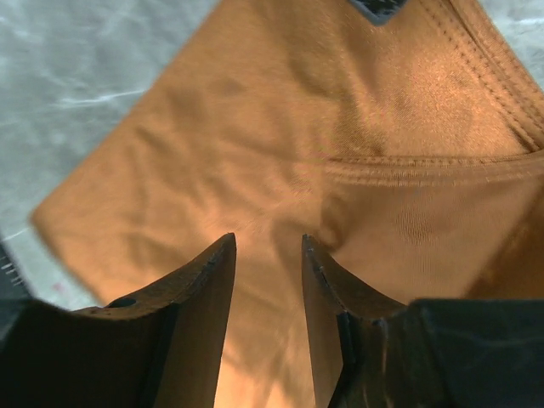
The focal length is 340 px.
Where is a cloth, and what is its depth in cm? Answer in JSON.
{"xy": [388, 142], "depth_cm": 15.1}
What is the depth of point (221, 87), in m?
0.167
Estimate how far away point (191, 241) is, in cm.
19.3
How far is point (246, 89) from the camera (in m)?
0.164
